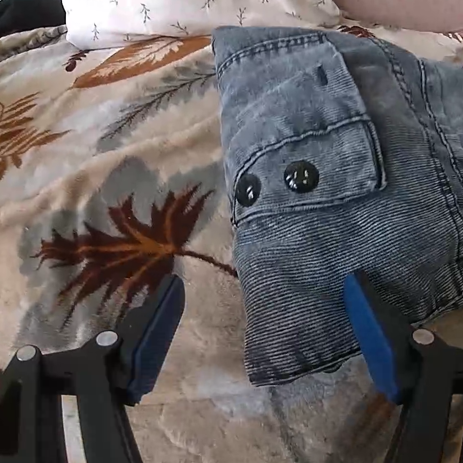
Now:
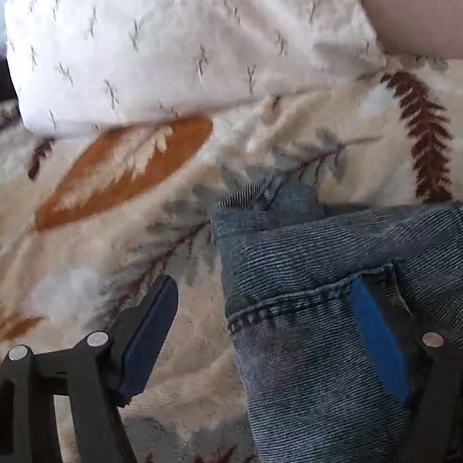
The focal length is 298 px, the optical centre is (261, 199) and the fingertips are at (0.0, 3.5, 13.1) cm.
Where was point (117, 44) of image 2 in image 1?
out of view
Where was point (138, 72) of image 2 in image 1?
[166, 2]
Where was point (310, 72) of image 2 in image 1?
[284, 17]
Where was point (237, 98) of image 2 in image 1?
[230, 25]
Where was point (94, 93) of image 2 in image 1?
[132, 12]
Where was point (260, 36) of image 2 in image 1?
out of view
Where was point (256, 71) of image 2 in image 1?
[245, 11]
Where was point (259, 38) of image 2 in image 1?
out of view
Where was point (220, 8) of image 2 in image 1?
out of view
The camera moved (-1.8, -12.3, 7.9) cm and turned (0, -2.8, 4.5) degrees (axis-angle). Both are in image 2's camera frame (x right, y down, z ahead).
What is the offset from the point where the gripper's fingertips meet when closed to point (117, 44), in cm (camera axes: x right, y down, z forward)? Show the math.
Same point in image 1: out of view, so can't triangulate
Depth by eye: about 19.4 cm
Right of the camera: about -11.5 cm
Down from the camera: about -12.3 cm
Offset = (right, down, depth) - fingertips = (-11.5, -12.3, 19.4) - (0.0, 3.5, 13.1) = (-11.5, -15.8, 6.3) cm
Would closing now pinch that exact spot? no
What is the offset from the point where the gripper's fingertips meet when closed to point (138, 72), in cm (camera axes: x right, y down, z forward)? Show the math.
Same point in image 1: (166, 2)
Lens distortion: too large to triangulate
Depth by eye: about 20.7 cm
Right of the camera: about -9.7 cm
Down from the camera: about -10.1 cm
Offset = (right, down, depth) - fingertips = (-9.7, -10.1, 20.7) - (0.0, 3.5, 13.1) = (-9.7, -13.6, 7.6) cm
Would closing now pinch that exact spot? no
